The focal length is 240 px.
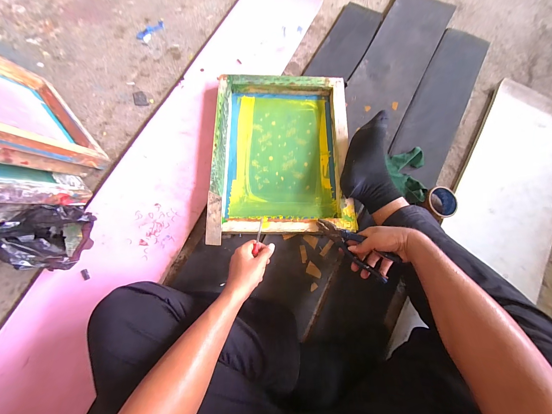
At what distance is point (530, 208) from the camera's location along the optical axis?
0.623 m

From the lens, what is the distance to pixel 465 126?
2.340ft

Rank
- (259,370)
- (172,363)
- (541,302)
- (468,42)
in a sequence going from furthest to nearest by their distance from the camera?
(468,42)
(541,302)
(259,370)
(172,363)

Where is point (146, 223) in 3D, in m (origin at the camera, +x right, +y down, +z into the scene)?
(-0.335, 0.044, 0.609)

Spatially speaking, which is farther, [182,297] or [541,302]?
[541,302]

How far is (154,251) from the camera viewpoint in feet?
1.952

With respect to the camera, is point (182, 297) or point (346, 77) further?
point (346, 77)

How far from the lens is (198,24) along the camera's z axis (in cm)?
80.1

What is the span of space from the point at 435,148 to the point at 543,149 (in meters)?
0.302

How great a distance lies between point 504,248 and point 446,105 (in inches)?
16.95

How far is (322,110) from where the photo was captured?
0.713m

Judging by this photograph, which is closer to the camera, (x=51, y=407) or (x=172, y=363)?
(x=172, y=363)

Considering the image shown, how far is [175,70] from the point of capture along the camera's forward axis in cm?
75.7

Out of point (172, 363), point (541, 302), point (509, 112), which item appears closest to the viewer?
point (172, 363)

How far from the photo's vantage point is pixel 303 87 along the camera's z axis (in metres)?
0.699

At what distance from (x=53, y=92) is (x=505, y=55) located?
140.4 cm

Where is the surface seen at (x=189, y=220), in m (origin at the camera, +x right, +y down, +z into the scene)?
(-0.228, 0.036, 0.618)

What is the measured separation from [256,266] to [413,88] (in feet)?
2.363

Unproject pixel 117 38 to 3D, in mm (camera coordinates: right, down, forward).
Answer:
(-517, -549, 770)

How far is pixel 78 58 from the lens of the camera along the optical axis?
0.744 metres

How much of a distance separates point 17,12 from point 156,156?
71.8 cm

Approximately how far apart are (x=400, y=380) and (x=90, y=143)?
94.2 centimetres

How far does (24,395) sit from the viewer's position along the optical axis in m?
0.484
